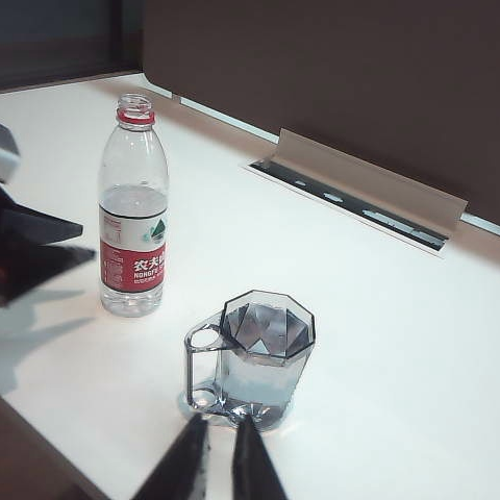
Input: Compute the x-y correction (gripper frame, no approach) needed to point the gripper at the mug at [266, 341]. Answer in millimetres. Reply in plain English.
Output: The sideways and vertical offset from the gripper's axis to the mug at [266, 341] is 2 millimetres to the right and 209 millimetres down.
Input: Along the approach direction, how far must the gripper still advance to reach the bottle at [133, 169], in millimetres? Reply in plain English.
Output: Counting only the direction the gripper points, the bottle at [133, 169] is ahead of the jaw tips by 325 millimetres.
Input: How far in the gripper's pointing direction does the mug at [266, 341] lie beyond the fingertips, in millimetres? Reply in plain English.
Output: Counting only the direction the gripper points, the mug at [266, 341] is ahead of the jaw tips by 254 millimetres.
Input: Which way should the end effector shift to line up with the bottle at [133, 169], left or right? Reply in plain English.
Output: With respect to the fingers, the bottle at [133, 169] is located on the left.
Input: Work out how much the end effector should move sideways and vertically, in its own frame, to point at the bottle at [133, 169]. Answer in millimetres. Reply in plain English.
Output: To line the gripper up with the bottle at [133, 169] in its own frame, it should move 115 millimetres to the left and 76 millimetres down.
